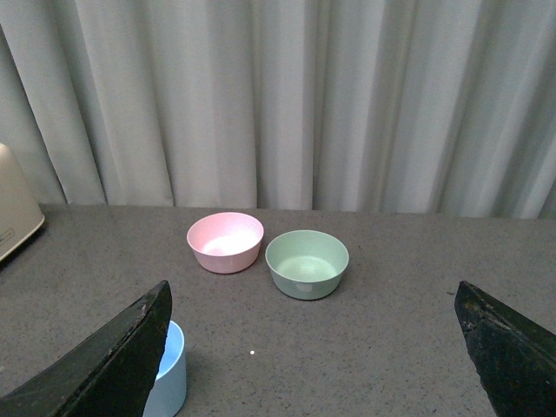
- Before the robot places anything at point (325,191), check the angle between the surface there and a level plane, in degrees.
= 89
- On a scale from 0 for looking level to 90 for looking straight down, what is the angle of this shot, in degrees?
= 29
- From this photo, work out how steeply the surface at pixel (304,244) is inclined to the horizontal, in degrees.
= 67
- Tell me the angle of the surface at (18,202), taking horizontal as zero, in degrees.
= 89
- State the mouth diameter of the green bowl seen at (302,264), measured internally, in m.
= 0.11
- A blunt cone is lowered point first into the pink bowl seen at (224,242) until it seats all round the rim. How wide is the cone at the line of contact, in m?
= 0.11
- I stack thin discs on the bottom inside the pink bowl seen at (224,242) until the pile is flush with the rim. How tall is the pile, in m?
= 0.04
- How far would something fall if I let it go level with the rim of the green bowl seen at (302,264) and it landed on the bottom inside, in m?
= 0.04
